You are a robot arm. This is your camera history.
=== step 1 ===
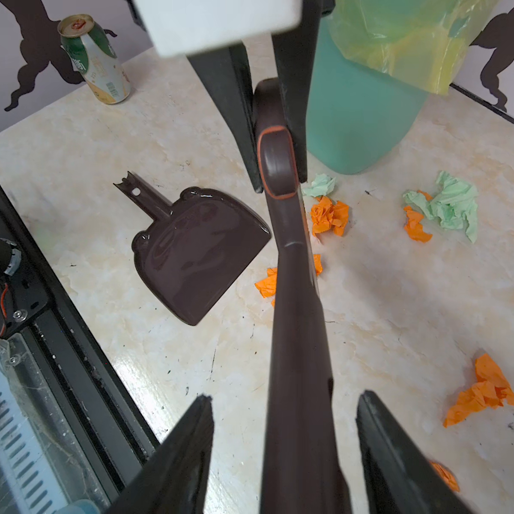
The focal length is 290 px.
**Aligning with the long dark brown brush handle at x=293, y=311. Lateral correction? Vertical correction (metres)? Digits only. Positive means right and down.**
[0.005, -0.019]

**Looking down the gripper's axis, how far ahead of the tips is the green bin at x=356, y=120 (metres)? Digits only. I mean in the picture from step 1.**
0.332

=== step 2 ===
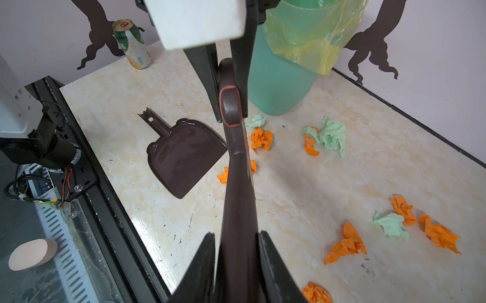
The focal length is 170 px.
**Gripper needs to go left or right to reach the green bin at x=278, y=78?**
right

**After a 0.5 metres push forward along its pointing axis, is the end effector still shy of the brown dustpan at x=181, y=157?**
nope

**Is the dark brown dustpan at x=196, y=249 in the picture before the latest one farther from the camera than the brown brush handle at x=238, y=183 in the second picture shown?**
yep

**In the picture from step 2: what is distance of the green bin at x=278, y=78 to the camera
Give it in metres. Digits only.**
0.370

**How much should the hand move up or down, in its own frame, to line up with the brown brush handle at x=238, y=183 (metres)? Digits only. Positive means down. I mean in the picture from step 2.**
-0.014

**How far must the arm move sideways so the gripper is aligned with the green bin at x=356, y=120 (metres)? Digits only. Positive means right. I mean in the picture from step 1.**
0.098

